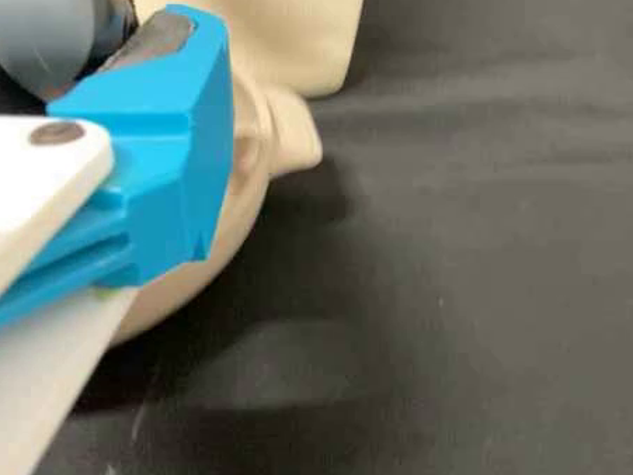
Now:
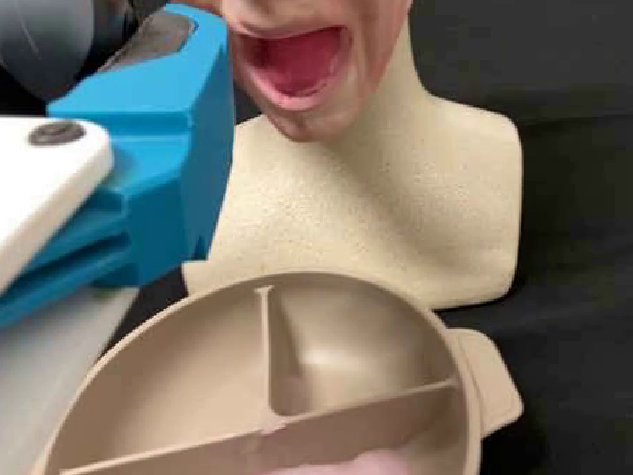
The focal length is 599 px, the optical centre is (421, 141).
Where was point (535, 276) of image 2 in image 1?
[369, 79]
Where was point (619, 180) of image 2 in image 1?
[471, 9]
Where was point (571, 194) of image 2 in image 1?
[422, 16]
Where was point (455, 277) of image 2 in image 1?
[283, 64]
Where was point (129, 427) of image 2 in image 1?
out of view
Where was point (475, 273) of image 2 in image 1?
[304, 62]
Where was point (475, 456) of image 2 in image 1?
[260, 182]
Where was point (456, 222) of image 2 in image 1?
[289, 6]
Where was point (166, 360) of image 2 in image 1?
out of view
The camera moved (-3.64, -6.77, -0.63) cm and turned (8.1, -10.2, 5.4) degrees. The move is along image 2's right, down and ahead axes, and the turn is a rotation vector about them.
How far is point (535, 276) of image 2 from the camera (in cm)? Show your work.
In image 1: (369, 79)
Lens distortion: small
With the camera's turn undone = (369, 79) rotated by (-8.1, 10.2, -5.4) degrees = (474, 164)
Parallax in y = 164 - 276 = -112 px
Pixels from centre = 164 - 141 = 23 px
Depth = (focal length × move down - pixels from centre × move ahead) / parallax = (599 × (-6.77) - 23 × (-0.63)) / (-112) = (-4055.23 - (-14.49)) / (-112) = -4040.74 / (-112) = 36.1 cm
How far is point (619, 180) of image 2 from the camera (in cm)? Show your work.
In image 1: (471, 9)
Lens distortion: small
With the camera's turn undone = (471, 9) rotated by (-8.1, 10.2, -5.4) degrees = (570, 84)
Parallax in y = 84 - 180 = -96 px
Pixels from centre = 84 - 141 = -57 px
Depth = (focal length × move down - pixels from centre × move ahead) / parallax = (599 × (-6.77) - (-57) × (-0.63)) / (-96) = (-4055.23 - 35.91) / (-96) = -4091.14 / (-96) = 42.6 cm
